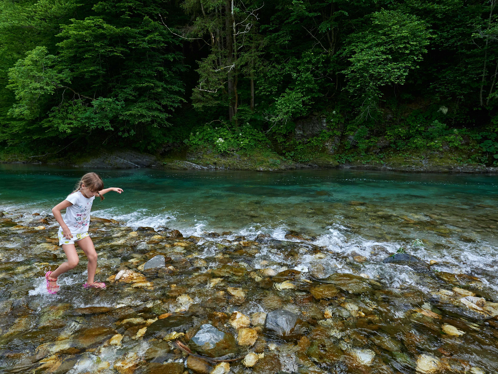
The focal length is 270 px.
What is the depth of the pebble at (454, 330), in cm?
259.2
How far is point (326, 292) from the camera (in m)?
3.295
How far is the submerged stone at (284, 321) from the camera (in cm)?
270.7
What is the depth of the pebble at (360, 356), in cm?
229.9
